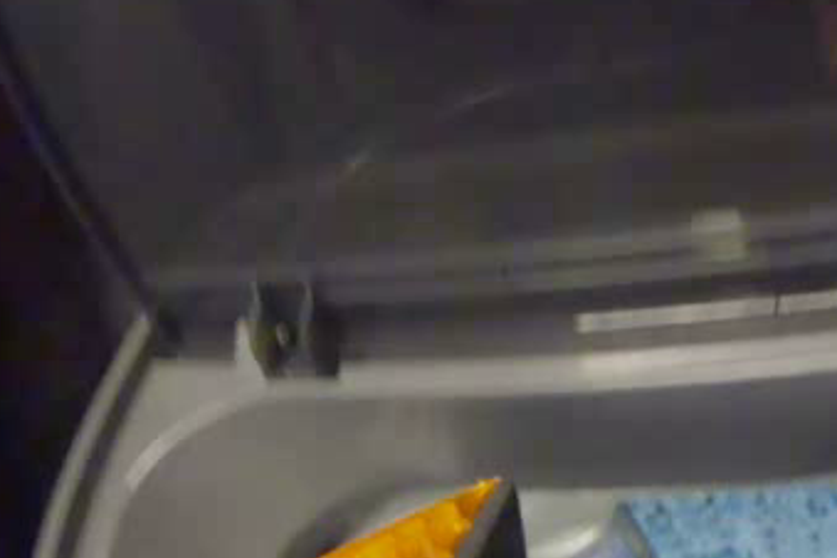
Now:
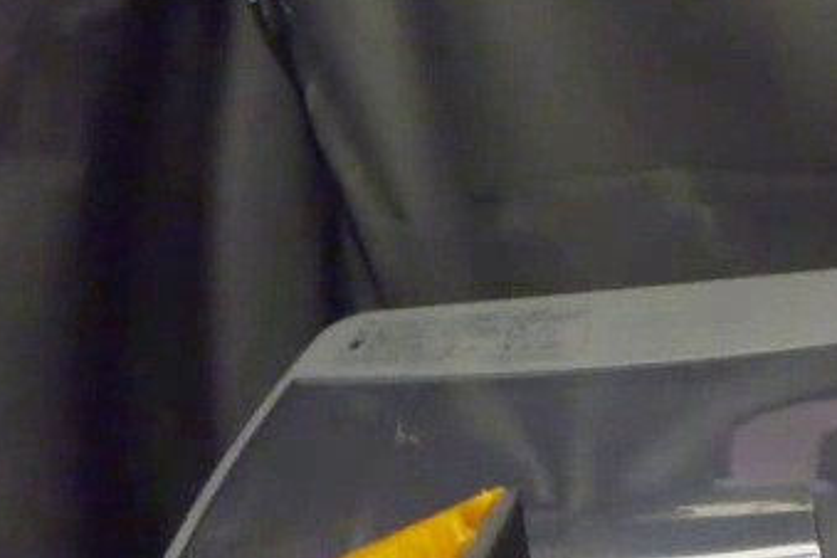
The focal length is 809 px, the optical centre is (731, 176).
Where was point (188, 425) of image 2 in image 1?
[104, 360]
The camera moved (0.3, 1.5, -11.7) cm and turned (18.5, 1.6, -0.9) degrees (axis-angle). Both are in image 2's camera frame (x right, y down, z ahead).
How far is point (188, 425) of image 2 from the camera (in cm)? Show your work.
Same point in image 1: (104, 360)
Lens distortion: too large to triangulate
Depth by eye ~ 32.6 cm
